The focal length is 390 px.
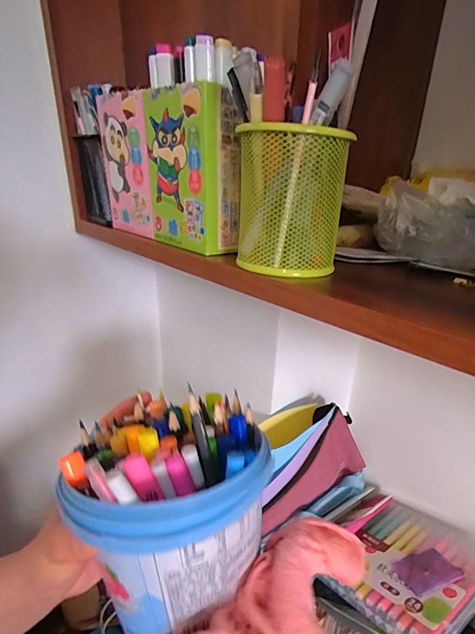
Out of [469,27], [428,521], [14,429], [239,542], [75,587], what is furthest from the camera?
[14,429]

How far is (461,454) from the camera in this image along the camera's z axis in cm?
58.3

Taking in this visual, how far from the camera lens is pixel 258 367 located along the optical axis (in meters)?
0.677

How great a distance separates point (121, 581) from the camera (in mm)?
215

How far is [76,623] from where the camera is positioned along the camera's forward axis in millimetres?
652

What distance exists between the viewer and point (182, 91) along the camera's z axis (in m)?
0.355

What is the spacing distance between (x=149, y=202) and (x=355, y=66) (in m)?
0.235

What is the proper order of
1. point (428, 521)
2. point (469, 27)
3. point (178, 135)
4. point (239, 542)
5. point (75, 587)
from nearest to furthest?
point (239, 542), point (75, 587), point (178, 135), point (469, 27), point (428, 521)

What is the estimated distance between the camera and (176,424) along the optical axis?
25.5 cm

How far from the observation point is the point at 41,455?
24.39 inches

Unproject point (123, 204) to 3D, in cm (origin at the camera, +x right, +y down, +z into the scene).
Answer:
(-12.4, -11.8, 48.3)

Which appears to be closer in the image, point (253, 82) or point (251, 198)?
point (253, 82)

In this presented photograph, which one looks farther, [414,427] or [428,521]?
[414,427]

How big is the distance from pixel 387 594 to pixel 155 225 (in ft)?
1.651

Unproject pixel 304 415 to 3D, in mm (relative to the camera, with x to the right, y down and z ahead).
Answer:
(95, 141, 522)

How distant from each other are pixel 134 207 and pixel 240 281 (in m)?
0.202

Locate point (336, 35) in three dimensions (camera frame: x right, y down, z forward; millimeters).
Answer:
(69, -181, 292)

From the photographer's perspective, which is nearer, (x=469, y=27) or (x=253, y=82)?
(x=253, y=82)

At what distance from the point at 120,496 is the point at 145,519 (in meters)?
0.018

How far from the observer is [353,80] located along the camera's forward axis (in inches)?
10.94

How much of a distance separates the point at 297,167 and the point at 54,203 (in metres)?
0.388

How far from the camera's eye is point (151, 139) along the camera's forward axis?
1.344ft

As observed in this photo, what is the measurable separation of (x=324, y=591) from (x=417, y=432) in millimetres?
311
